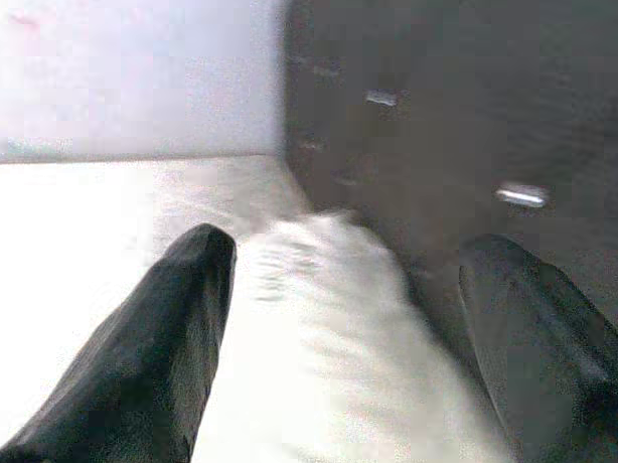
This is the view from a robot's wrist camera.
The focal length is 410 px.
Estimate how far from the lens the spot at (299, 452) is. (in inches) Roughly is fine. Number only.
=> 12
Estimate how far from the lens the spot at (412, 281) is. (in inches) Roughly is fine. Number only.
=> 19
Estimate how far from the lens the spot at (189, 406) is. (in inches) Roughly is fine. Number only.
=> 3
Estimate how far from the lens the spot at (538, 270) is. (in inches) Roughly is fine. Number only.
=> 3
